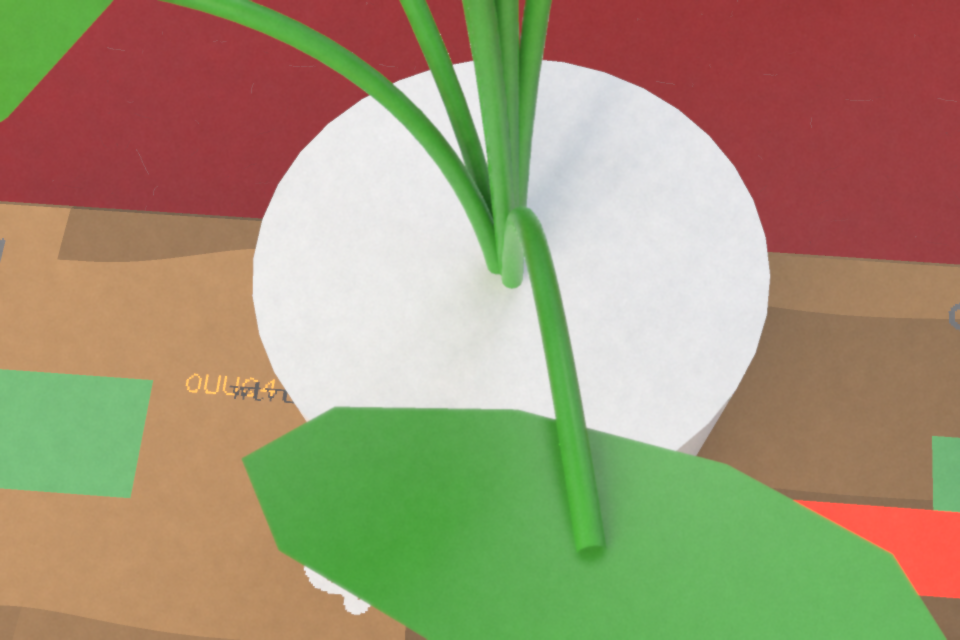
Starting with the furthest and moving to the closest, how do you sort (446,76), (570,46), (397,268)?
(570,46)
(397,268)
(446,76)

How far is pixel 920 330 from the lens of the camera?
0.470 m

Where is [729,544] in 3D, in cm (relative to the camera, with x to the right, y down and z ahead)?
(3.2, 2.9, 26.5)

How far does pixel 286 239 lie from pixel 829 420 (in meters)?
0.142

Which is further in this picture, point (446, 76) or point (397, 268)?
point (397, 268)

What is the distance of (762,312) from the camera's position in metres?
0.374

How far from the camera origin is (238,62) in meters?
1.550

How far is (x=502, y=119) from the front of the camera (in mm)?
329

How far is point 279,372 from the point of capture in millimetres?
370

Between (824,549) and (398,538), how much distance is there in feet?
0.182

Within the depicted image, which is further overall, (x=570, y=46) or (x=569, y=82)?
(x=570, y=46)

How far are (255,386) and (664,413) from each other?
133 millimetres

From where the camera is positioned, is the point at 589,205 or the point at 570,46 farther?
the point at 570,46

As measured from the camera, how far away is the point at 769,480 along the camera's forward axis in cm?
45.2

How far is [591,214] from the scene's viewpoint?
0.385m

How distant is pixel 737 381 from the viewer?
0.367 metres

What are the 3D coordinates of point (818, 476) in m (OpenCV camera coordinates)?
(0.075, 0.035, 0.452)

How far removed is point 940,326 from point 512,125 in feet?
0.566

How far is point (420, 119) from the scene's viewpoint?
0.340 m

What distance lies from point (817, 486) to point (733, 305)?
0.296 feet

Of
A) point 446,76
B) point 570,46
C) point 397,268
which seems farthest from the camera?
point 570,46

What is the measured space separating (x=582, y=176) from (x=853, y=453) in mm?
107

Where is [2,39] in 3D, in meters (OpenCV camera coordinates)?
(-0.077, -0.045, 0.329)
